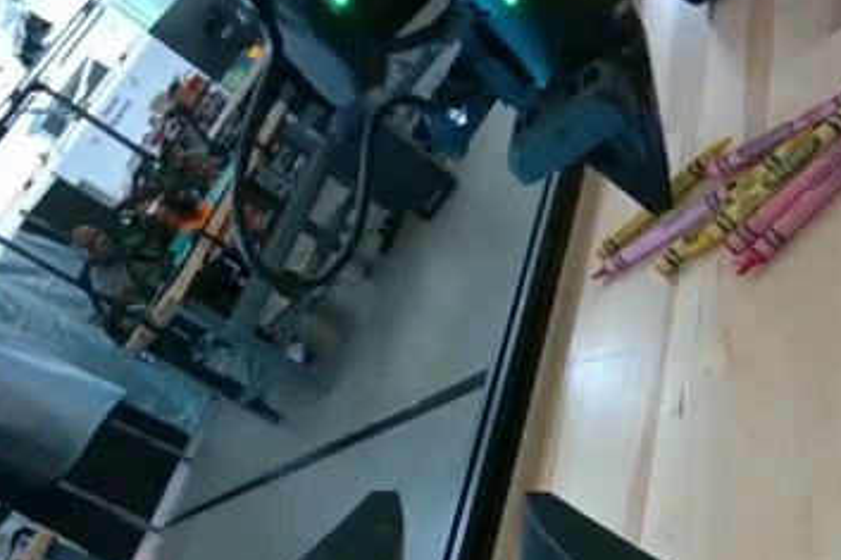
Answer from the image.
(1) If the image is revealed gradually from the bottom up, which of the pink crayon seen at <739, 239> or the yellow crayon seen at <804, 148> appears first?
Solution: the pink crayon
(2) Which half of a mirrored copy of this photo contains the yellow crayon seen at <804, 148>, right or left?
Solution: left
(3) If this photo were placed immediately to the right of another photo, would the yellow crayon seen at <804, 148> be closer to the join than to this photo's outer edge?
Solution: no
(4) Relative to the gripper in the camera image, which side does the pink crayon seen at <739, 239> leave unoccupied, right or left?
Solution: left
